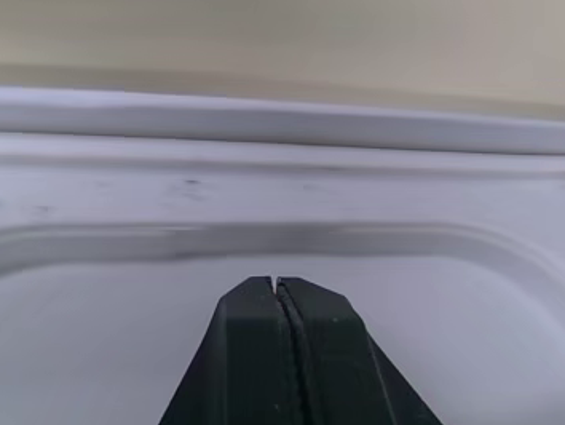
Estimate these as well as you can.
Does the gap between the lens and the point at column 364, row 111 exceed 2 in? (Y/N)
Y

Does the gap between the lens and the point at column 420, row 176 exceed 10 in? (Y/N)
N

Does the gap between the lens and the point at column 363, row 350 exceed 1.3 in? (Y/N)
Y

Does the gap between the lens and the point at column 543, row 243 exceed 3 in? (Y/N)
Y

